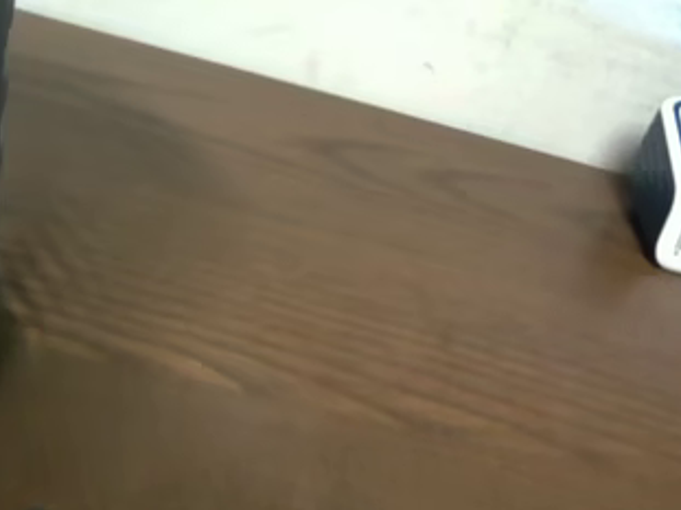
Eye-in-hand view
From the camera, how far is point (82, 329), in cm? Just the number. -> 31.7
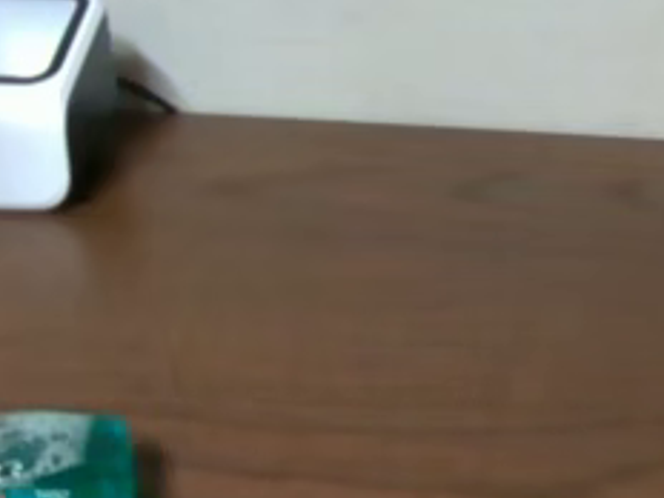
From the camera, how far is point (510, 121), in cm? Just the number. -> 59.0
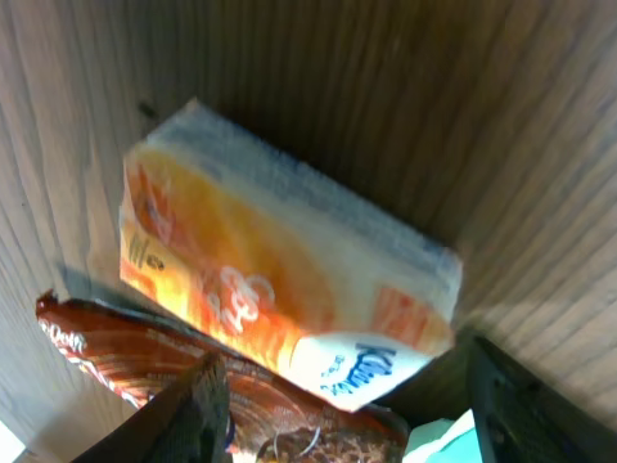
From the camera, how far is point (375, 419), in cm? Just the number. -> 14.3
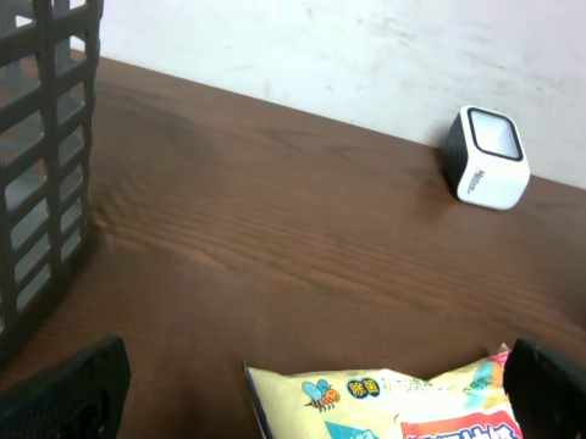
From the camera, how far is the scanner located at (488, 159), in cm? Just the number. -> 45.9
